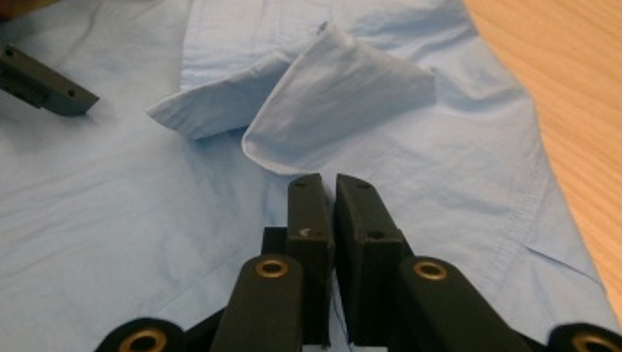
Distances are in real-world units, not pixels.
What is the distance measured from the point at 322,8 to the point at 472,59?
0.082m

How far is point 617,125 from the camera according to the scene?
20.9 centimetres

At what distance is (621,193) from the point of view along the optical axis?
0.622 feet

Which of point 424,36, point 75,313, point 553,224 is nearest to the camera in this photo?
point 75,313

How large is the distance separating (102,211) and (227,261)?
6.1 cm

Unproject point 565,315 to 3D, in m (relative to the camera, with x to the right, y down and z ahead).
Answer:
(0.102, 0.056, 0.161)

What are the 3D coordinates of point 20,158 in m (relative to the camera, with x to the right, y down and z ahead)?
(-0.137, -0.008, 0.175)

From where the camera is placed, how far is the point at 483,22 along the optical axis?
0.240m

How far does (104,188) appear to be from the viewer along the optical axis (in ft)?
0.561

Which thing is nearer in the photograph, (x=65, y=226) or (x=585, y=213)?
(x=65, y=226)

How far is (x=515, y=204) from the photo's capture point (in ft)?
0.595

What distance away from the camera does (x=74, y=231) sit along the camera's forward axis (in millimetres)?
161

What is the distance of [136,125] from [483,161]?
0.168 metres

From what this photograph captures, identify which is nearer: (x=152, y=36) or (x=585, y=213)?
(x=585, y=213)

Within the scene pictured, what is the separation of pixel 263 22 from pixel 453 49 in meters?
0.100

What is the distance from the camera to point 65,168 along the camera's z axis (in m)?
0.174

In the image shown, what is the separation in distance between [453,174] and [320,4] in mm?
112

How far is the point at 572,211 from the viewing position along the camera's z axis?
184 mm

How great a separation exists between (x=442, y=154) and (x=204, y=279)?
121 mm

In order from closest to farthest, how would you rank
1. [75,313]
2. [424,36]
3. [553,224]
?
[75,313]
[553,224]
[424,36]

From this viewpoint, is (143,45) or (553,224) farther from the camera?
(143,45)

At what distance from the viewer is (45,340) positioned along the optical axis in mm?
140

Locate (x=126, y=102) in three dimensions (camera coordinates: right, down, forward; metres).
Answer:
(-0.095, -0.038, 0.193)
